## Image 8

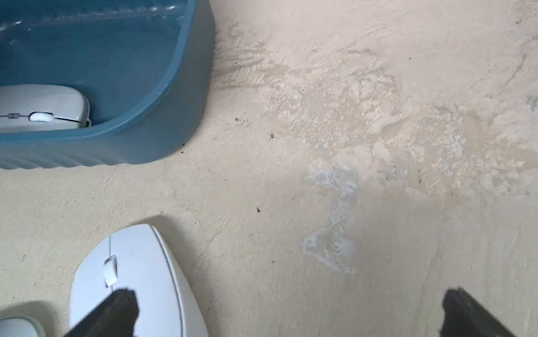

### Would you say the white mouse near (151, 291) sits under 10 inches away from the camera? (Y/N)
Y

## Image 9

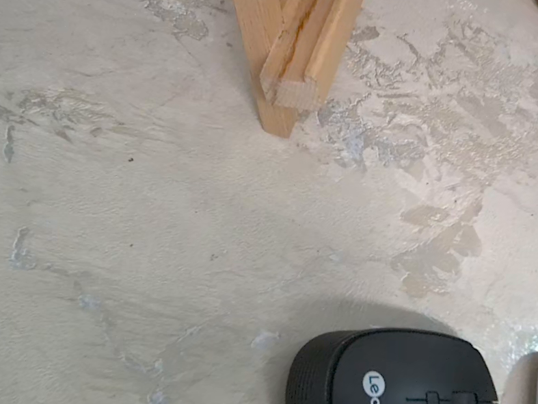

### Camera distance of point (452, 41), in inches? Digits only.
11.7

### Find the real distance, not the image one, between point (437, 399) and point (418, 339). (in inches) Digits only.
0.9

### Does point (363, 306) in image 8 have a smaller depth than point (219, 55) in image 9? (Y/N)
Y

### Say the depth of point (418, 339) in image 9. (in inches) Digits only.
7.3

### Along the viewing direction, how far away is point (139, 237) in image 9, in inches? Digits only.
8.5

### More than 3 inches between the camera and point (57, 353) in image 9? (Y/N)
Y

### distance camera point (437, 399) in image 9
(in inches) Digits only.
6.8

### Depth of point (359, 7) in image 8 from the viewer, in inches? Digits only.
10.2

